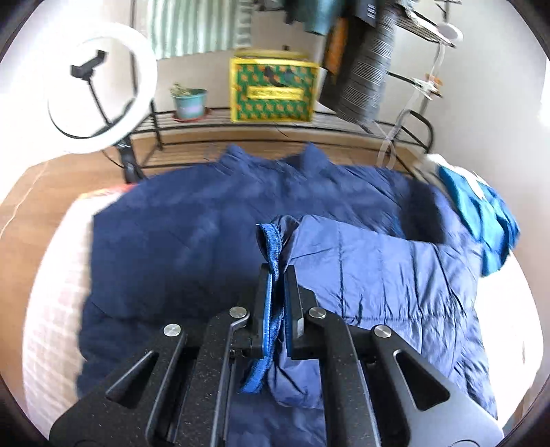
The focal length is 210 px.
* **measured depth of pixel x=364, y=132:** 34.9 inches
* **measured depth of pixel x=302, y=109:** 30.0 inches
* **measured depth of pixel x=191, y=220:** 11.5 inches
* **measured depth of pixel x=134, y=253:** 9.1 inches
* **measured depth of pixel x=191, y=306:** 7.8 inches
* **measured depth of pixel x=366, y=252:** 7.4 inches
